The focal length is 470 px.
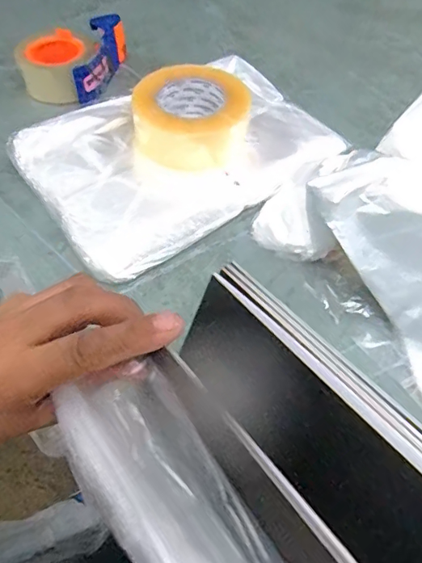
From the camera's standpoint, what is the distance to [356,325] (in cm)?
45.4

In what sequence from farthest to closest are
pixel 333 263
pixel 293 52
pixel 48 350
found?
pixel 293 52 > pixel 333 263 > pixel 48 350

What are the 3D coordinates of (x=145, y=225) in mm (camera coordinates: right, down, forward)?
(-68, -58, 491)

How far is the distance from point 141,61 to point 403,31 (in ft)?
1.537

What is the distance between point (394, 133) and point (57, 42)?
490 millimetres

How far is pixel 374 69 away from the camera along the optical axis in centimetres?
74.4

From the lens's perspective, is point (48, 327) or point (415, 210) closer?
point (48, 327)

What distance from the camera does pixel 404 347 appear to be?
1.455 feet

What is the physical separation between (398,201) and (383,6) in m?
0.661

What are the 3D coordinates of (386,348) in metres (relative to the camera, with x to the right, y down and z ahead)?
(0.164, 0.062, 0.445)

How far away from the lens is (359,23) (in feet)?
2.686

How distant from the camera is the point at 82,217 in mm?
490

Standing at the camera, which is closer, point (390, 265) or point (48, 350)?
point (48, 350)

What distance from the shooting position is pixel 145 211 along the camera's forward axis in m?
0.498

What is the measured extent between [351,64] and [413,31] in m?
0.185

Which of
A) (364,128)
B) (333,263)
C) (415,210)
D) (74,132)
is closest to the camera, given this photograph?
(415,210)

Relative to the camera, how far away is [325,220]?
1.382ft

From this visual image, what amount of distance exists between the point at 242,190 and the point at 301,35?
42.1cm

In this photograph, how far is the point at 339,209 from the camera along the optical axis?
1.368 ft

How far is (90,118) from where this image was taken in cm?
56.3

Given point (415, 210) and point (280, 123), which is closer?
point (415, 210)

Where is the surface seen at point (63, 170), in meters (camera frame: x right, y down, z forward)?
(-0.163, -0.122, 0.518)

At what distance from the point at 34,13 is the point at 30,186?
76.1cm
